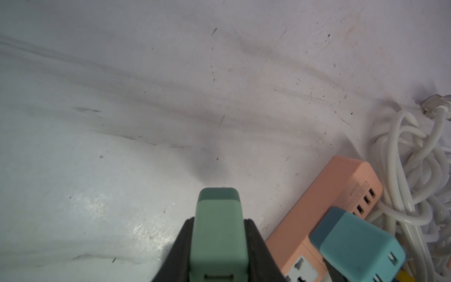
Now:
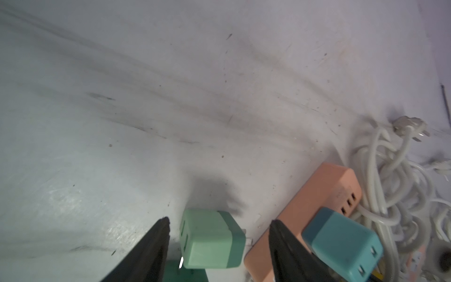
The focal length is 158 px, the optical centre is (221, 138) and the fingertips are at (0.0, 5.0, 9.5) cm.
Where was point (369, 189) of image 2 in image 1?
[391, 183]
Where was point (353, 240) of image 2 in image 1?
[367, 245]
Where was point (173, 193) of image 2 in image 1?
[169, 199]
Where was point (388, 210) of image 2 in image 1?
[416, 207]
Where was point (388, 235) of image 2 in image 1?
[417, 236]
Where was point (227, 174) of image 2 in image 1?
[224, 176]
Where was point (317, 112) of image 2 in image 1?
[324, 102]
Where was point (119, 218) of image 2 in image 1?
[116, 226]
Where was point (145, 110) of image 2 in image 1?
[131, 119]
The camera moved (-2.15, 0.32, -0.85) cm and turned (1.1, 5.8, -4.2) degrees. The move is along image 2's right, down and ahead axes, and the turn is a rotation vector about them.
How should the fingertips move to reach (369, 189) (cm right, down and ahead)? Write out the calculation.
In image 1: (391, 183)
Lens distortion: small
Without the rotation = (391, 183) rotated by (-1.1, -5.8, 4.2) degrees = (357, 193)
Parallax in x = 357 − 369 = -12 px
Pixels from centre = 357 − 221 = 136 px
Depth = (focal length × move right − pixels from centre × move ahead) ÷ parallax = (158 × (-2.15) − 136 × (-0.85)) ÷ (-12) = (-339.7 − (-115.6)) ÷ (-12) = -224.1 ÷ (-12) = 18.7 cm
Right of the camera ≈ 17.6 cm
Down from the camera ≈ 5.6 cm
Offset = (right, down, depth) − fingertips = (17.6, 5.6, 18.7) − (0.0, 5.0, 9.5) = (17.6, 0.6, 9.2) cm
Would the fingertips close on that exact spot? no
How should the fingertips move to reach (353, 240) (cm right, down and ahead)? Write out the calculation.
In image 1: (367, 245)
Lens distortion: small
Without the rotation = (367, 245) rotated by (-1.1, -5.8, 4.2) degrees = (334, 250)
Parallax in x = 334 − 353 = -19 px
Pixels from centre = 334 − 221 = 113 px
Depth = (focal length × move right − pixels from centre × move ahead) ÷ parallax = (158 × (-2.15) − 113 × (-0.85)) ÷ (-19) = (-339.7 − (-96.05)) ÷ (-19) = -243.65 ÷ (-19) = 12.8 cm
Right of the camera ≈ 10.7 cm
Down from the camera ≈ 7.7 cm
Offset = (right, down, depth) − fingertips = (10.7, 7.7, 12.8) − (0.0, 5.0, 9.5) = (10.7, 2.7, 3.3) cm
Would the fingertips close on that exact spot? no
